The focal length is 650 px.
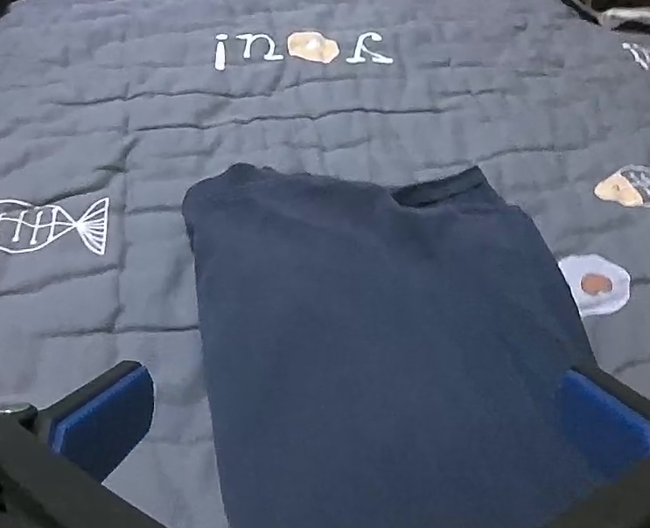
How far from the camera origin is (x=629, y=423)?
0.11 m

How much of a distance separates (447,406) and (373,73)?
419 mm

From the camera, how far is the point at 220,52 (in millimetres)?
652

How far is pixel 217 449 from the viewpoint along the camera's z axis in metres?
0.33

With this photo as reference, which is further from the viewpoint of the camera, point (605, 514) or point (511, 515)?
point (511, 515)

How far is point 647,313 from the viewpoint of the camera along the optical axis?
46.4cm

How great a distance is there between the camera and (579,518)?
0.224 ft

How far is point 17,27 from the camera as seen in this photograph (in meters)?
0.63

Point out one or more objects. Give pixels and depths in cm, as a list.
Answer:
- folded navy garment [381, 331]: 38.5 cm

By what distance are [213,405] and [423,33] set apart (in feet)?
1.88

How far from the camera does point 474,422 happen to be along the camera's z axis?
34.9cm

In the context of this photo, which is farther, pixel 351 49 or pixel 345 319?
pixel 351 49

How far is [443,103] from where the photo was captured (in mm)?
646

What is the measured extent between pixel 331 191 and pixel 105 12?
0.41 meters

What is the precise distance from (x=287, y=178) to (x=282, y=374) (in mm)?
159

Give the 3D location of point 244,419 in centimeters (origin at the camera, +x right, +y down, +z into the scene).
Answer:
(-4.3, 8.2, 33.9)

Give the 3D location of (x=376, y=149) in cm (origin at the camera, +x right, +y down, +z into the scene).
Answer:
(4.6, -10.2, 57.8)

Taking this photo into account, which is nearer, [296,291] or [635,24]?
[296,291]
